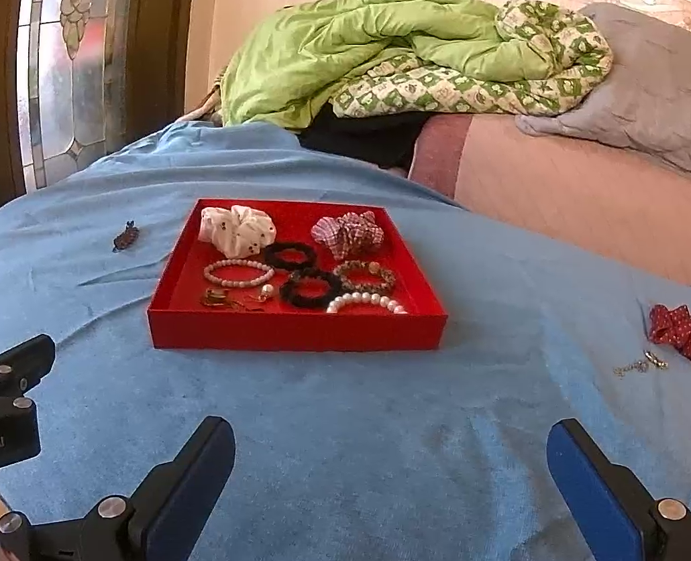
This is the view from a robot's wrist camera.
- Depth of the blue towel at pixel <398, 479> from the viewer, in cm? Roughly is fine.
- 22 cm
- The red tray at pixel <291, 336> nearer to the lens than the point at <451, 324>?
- Yes
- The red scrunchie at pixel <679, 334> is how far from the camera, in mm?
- 342 mm
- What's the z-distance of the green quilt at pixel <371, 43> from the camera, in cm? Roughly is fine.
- 76 cm
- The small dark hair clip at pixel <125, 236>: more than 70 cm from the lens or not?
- No
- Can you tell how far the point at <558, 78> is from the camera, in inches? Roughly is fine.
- 23 in
